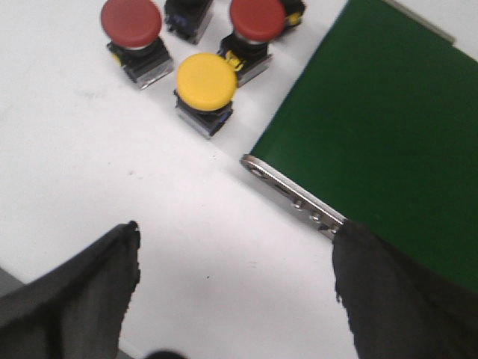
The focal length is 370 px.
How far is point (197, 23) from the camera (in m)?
0.29
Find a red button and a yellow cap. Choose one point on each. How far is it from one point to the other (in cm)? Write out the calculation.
Red button: at (131, 22), depth ≈ 23.4 cm
Yellow cap: at (206, 80), depth ≈ 23.2 cm
Difference in the image plane ≈ 5.9 cm
Depth difference = 23.4 − 23.2 = 0.2 cm
Distance = √(difference in the image plane² + depth difference²) = √(5.9² + 0.2²) = 5.9 cm
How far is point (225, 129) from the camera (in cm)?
30.4
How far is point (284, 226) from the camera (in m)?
0.30
